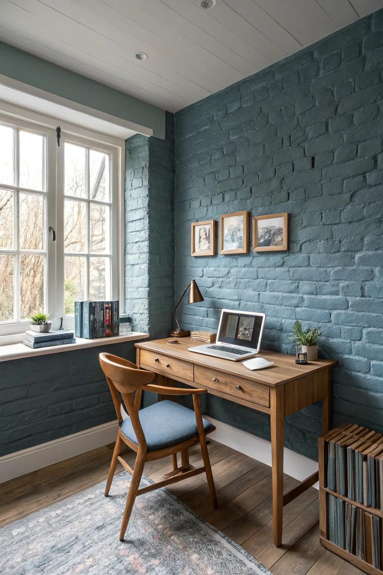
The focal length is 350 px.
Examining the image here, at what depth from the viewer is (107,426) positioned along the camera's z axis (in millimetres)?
2604

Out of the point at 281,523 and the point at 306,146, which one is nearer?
the point at 281,523

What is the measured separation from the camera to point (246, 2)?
1769 mm

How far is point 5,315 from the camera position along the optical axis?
94.0 inches

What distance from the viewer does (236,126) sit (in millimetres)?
2504

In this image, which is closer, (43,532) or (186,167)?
(43,532)

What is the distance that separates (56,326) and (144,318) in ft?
2.17

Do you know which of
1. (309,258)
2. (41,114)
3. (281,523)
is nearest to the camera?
(281,523)

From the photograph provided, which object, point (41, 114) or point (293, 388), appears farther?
point (41, 114)

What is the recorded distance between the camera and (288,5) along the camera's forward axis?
1.78 meters

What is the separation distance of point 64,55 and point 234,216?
1483 mm

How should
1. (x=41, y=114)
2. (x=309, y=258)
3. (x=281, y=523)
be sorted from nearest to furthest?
(x=281, y=523) < (x=309, y=258) < (x=41, y=114)

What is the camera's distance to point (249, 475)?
222 centimetres

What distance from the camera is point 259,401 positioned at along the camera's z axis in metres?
1.72

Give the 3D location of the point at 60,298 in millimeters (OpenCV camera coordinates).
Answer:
(-979, 79, 2621)

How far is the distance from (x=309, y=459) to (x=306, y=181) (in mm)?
1668

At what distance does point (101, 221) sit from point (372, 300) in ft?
6.85

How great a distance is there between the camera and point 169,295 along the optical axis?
2969 mm

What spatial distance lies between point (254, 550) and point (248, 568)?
0.37 feet

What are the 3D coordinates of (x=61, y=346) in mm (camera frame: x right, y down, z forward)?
(-857, 388, 2320)

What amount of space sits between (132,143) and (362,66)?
176cm

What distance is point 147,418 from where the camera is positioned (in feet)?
6.36

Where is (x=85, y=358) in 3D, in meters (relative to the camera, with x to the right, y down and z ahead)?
(-0.75, 0.50, 2.50)
